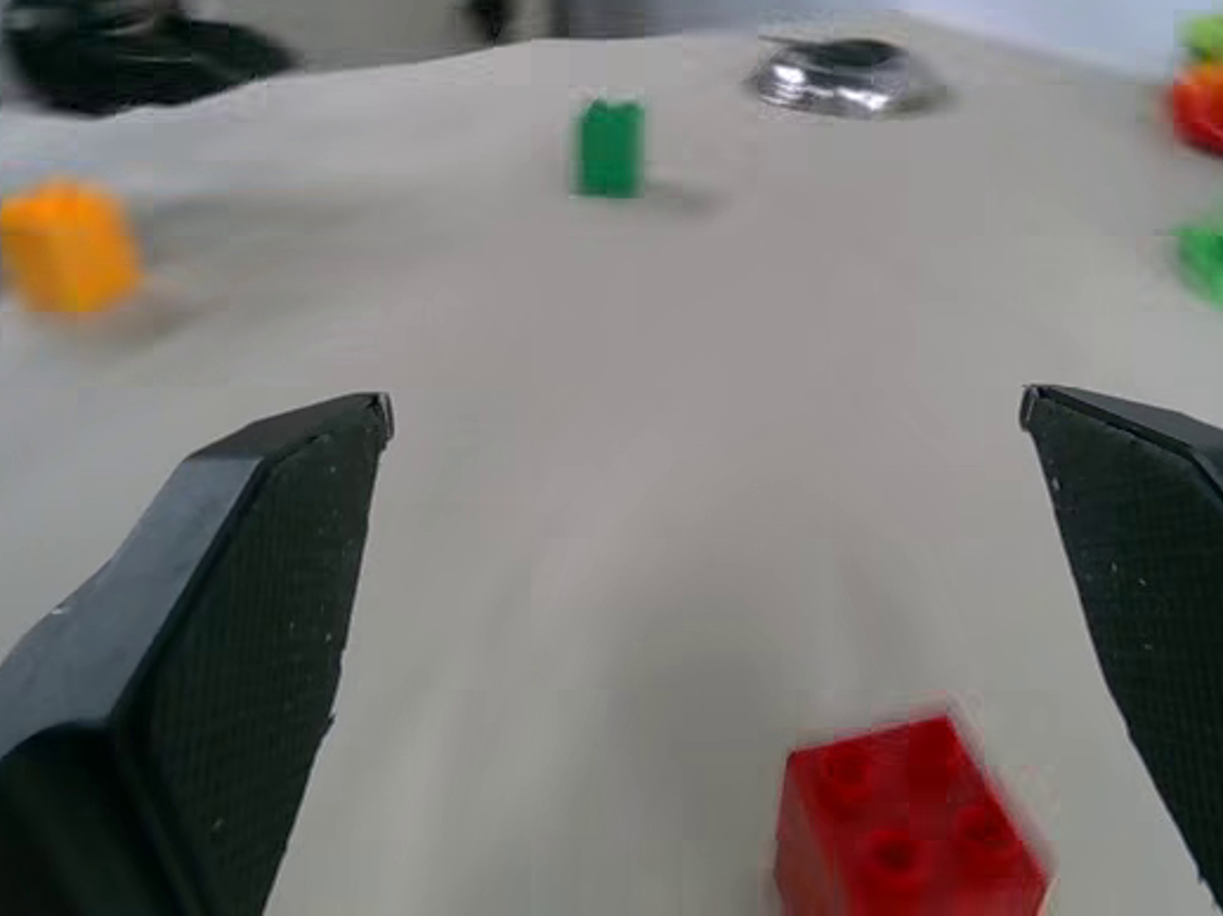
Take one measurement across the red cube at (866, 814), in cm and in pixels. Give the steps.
Physical span ≈ 3.8 cm
Edges: (780, 814), (1011, 814)
Span in pixels = 1011 − 780 = 231 px
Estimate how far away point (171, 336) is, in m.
0.344
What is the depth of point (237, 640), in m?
0.066
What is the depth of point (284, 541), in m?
0.074
